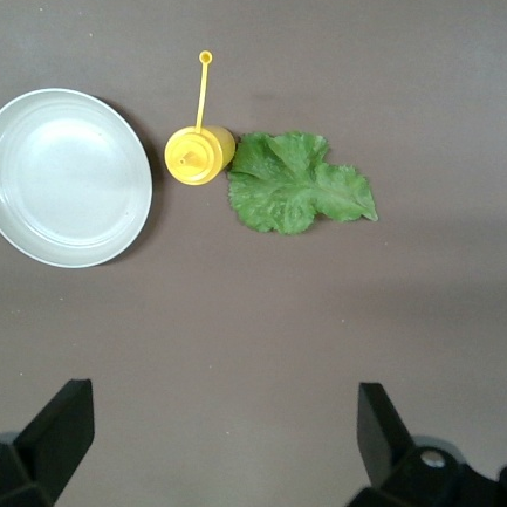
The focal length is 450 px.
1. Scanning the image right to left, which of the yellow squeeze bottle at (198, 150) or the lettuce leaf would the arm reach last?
the yellow squeeze bottle
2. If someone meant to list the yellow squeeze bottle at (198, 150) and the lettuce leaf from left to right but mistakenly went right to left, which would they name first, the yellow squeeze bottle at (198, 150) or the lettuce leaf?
the lettuce leaf
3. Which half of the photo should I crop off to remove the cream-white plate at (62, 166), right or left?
left
